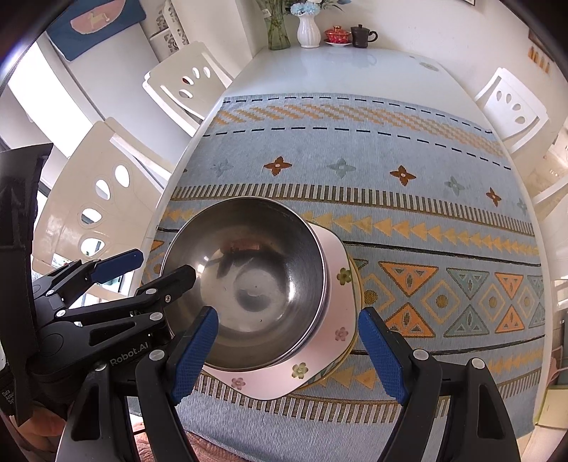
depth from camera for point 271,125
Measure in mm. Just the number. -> 370
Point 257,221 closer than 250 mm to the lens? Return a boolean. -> True
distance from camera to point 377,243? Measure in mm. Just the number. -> 255
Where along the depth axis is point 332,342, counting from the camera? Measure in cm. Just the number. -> 18.0
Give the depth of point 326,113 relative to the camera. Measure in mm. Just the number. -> 365
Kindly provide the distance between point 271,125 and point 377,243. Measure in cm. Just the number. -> 29.4
